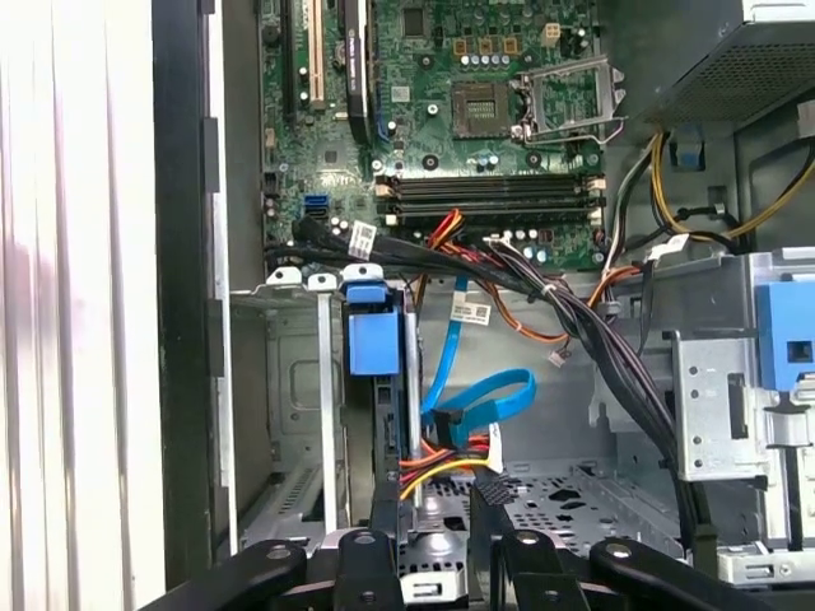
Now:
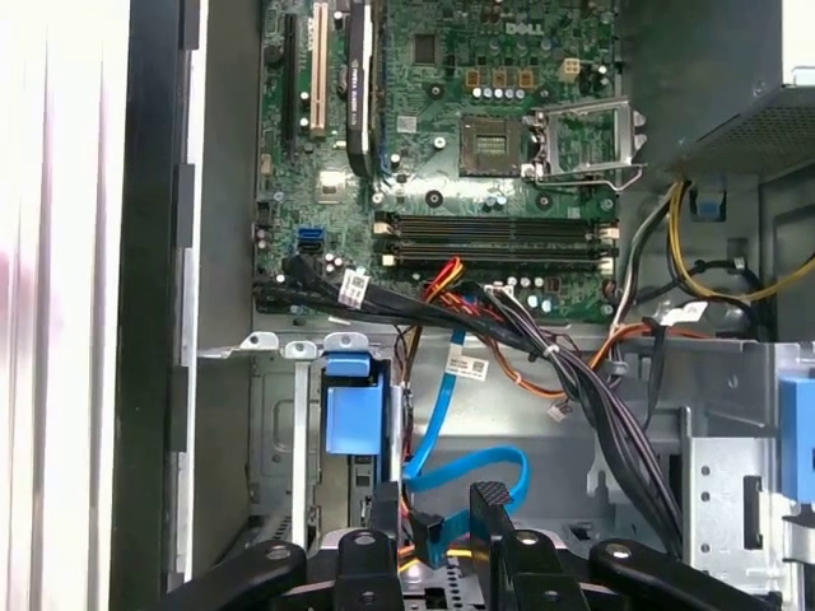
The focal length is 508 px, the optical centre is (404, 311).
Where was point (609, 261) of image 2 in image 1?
[597, 211]
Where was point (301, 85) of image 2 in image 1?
[299, 62]
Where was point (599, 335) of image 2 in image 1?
[592, 283]
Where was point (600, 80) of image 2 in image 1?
[580, 43]
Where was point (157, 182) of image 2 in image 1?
[185, 133]
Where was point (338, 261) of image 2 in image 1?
[343, 224]
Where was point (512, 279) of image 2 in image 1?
[508, 232]
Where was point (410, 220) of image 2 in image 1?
[409, 183]
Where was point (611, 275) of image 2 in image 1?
[600, 225]
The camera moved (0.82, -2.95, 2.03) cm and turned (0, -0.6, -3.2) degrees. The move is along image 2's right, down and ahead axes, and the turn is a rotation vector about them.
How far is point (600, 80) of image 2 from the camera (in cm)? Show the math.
In image 1: (580, 43)
Lens distortion: small
Without the rotation = (580, 43) rotated by (0, 0.6, 3.2) degrees = (601, 52)
Parallax in y = 52 - 80 = -28 px
Pixels from centre = 52 - 311 = -259 px
Depth = (focal length × move down - pixels from centre × move ahead) / parallax = (508 × (-2.95) - (-259) × 2.03) / (-28) = (-1498.6 - (-525.77)) / (-28) = -972.83 / (-28) = 34.7 cm
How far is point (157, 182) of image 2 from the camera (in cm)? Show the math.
In image 1: (185, 133)
Lens distortion: small
Without the rotation = (185, 133) rotated by (0, 0.6, 3.2) degrees = (201, 122)
Parallax in y = 122 - 182 = -60 px
Pixels from centre = 122 - 311 = -189 px
Depth = (focal length × move down - pixels from centre × move ahead) / parallax = (508 × (-2.95) - (-189) × 2.03) / (-60) = (-1498.6 - (-383.67)) / (-60) = -1114.93 / (-60) = 18.6 cm
